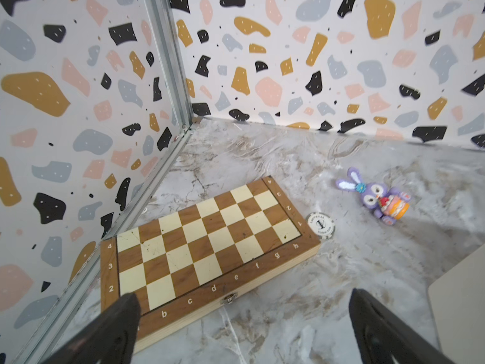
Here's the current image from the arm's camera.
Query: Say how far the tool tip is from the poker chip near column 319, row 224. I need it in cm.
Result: I'd put it at 23.3 centimetres.
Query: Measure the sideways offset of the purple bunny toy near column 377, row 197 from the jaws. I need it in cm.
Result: Should be 18.7 centimetres to the right.
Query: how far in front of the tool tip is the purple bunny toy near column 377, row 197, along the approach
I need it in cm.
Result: 20.1 centimetres.
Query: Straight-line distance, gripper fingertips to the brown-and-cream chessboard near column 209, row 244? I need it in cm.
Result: Roughly 16.9 centimetres.
